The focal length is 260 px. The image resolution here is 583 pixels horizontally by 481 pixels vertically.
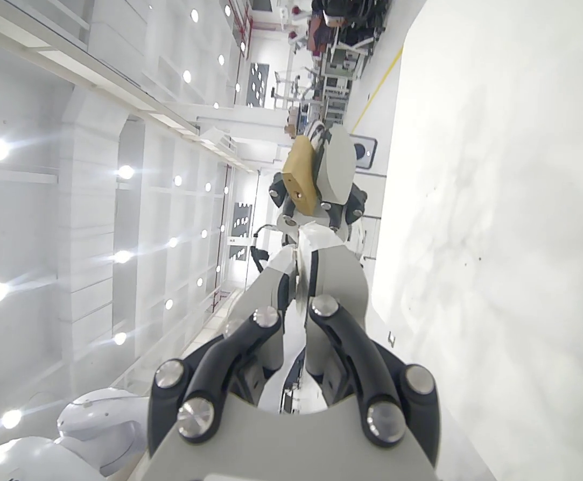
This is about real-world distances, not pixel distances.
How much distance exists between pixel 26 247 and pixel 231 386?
3.618 metres

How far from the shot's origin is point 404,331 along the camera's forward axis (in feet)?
1.291

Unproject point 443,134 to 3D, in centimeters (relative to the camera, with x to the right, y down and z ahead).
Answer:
(20.1, -13.9, 33.9)

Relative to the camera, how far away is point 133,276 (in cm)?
382.8

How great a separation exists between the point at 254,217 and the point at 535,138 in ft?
19.692

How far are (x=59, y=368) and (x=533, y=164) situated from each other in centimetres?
431.4

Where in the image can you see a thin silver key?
(302, 273)

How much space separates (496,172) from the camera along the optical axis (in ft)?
0.775

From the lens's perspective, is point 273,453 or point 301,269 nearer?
point 273,453

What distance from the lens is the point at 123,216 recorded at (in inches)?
140.79

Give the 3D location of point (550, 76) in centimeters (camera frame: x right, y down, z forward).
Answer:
(19.3, -12.2, 18.1)

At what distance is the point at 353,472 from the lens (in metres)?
0.050

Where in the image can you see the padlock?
[300,172]

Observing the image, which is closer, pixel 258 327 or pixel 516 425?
pixel 258 327

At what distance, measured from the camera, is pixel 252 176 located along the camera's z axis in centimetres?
601.4

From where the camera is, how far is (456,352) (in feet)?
0.868

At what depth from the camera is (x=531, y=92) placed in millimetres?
199

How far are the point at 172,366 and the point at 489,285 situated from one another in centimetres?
26.2

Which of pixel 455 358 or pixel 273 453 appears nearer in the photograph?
pixel 273 453
